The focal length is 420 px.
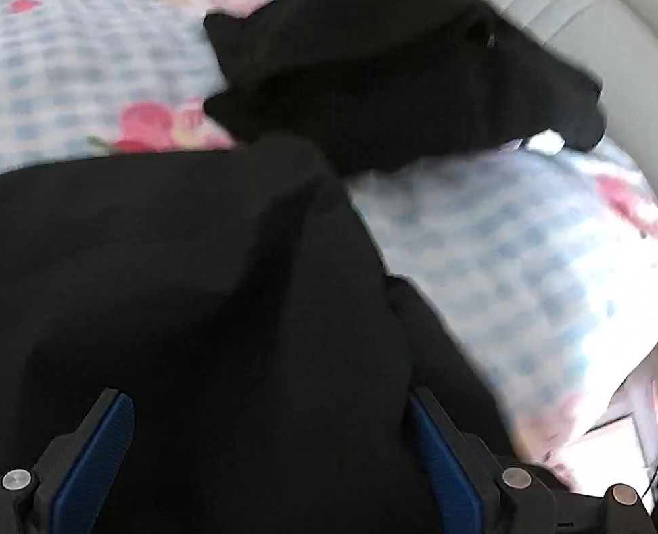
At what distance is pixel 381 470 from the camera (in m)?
0.102

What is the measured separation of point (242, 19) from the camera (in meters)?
0.319

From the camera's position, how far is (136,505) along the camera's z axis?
98mm

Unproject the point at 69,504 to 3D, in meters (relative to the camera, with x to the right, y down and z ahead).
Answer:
(-0.048, 0.046, 0.059)

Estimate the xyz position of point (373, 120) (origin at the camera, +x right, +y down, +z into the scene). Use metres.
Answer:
(0.032, -0.099, 0.272)

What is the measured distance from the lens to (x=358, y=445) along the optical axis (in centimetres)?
10.5

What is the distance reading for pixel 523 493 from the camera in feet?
0.222

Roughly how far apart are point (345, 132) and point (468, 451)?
23.0 cm

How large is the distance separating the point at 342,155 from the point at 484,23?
0.168 meters

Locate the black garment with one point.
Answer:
[68,322]

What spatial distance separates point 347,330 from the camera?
125 millimetres

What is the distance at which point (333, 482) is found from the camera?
10.1 centimetres

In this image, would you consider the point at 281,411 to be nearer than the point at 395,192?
Yes

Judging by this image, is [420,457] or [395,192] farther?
[395,192]

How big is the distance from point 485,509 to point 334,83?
263mm

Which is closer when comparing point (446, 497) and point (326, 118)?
point (446, 497)

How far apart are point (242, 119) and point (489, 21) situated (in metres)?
0.216

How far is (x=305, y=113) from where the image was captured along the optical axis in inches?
10.62
